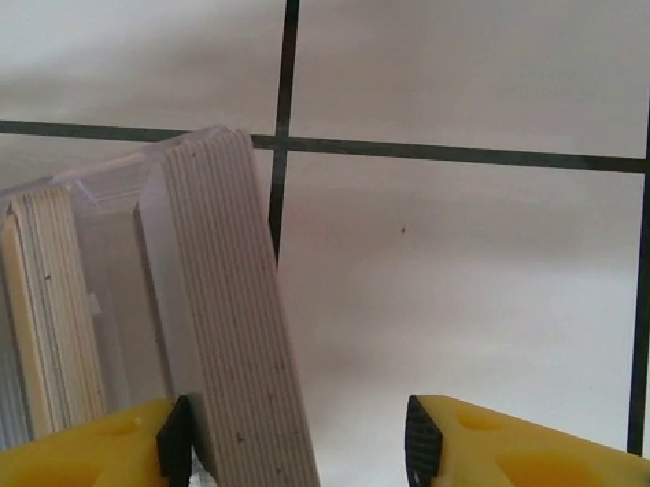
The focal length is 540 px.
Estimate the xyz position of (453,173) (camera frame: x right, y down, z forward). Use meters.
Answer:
(0.035, -0.019, 0.151)

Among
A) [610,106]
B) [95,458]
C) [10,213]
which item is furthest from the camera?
[610,106]

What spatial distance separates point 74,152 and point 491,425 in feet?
0.444

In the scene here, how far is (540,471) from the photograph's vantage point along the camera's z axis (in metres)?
0.074

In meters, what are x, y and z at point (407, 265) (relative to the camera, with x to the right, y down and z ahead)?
(0.023, 0.006, 0.152)

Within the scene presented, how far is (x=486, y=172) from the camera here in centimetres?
15.1

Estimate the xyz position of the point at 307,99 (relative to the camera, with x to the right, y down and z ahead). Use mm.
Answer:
(-5, -41, 153)

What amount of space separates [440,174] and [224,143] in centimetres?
8.6

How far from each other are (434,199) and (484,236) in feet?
0.056

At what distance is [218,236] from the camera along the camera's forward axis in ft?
0.255

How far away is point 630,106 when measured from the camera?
15.0 cm

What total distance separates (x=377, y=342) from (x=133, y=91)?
0.101m

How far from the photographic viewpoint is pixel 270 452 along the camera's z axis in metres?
0.077

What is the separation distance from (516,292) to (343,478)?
0.229 feet

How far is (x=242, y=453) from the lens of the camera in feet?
0.248

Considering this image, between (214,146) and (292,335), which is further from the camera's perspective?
(292,335)

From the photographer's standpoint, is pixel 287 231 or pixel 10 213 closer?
pixel 10 213

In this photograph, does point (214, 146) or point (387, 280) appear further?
point (387, 280)

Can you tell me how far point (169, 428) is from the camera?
0.079m

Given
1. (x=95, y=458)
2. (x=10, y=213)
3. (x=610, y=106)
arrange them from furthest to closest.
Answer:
(x=610, y=106), (x=10, y=213), (x=95, y=458)

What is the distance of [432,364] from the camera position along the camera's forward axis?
0.152m

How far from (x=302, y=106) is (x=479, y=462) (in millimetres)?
110

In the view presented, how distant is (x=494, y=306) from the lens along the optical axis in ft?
0.496
